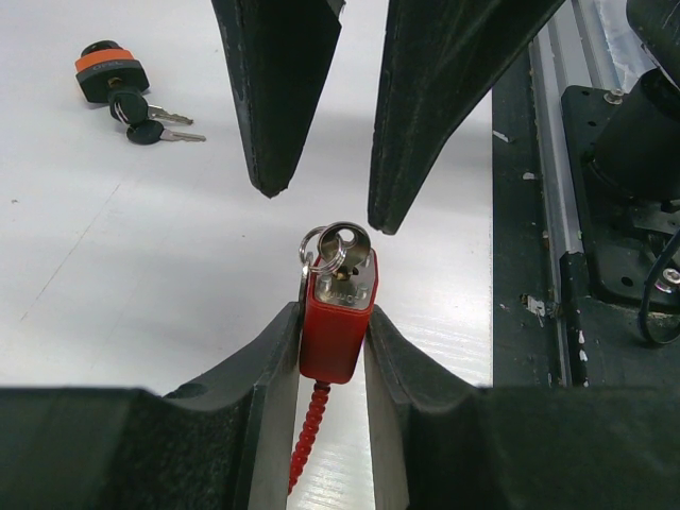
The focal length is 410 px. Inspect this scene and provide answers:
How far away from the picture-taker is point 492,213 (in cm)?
26.3

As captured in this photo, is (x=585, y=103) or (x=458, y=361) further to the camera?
(x=585, y=103)

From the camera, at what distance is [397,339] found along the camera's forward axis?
108 millimetres

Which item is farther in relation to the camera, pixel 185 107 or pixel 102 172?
pixel 185 107

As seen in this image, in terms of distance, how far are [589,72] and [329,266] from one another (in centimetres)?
36.9

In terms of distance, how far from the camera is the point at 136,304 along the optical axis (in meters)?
0.216

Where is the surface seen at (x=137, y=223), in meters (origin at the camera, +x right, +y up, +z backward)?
(-0.123, 0.022, -0.247)

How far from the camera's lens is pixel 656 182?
24.2 centimetres

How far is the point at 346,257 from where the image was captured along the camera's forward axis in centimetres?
11.4

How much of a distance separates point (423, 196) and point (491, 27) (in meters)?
0.184

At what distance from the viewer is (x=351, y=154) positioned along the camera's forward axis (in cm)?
28.8

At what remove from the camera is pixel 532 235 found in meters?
0.274

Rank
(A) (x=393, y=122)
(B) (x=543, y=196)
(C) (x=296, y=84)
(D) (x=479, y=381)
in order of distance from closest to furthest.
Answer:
(A) (x=393, y=122), (C) (x=296, y=84), (D) (x=479, y=381), (B) (x=543, y=196)

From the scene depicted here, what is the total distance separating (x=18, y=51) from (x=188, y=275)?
11.37 inches

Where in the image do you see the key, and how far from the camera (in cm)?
(344,253), 11.3 cm

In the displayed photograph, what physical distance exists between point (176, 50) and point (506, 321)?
343 mm

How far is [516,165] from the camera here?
311 millimetres

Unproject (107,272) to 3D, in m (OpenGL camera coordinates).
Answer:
(-0.129, -0.006, -0.226)
